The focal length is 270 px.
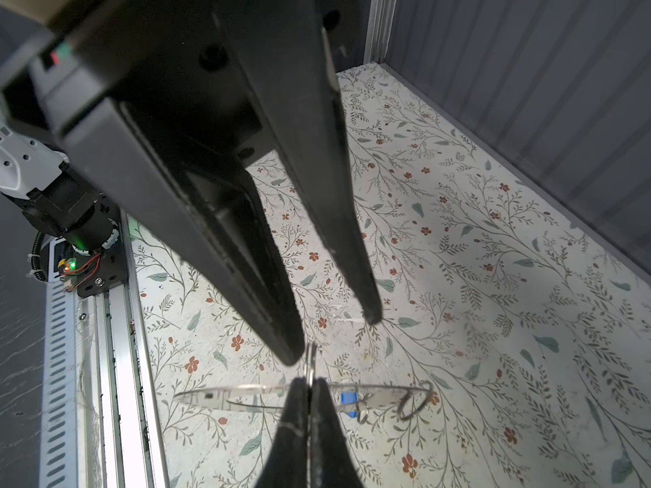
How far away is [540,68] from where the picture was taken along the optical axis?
1.621ft

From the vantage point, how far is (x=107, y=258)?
43.1cm

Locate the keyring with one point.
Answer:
[230, 395]

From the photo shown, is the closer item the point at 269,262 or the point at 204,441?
the point at 269,262

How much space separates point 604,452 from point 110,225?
28.84 inches

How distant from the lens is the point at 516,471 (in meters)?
0.324

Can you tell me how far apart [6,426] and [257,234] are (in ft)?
1.569

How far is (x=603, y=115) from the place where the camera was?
1.477ft

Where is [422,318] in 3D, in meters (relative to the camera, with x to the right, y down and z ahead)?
(0.139, 0.101, 0.409)

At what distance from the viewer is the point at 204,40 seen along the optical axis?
0.063 meters

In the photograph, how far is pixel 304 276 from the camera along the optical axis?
0.436m

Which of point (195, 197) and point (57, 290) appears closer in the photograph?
point (195, 197)

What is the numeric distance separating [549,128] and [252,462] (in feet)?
2.258

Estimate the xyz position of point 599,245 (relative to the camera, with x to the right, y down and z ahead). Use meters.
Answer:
(0.452, 0.002, 0.482)

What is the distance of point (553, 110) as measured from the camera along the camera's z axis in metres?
0.503

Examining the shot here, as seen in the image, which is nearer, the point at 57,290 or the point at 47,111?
the point at 47,111

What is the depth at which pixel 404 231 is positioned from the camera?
1.593 feet

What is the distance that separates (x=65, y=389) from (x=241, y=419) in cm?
23.6
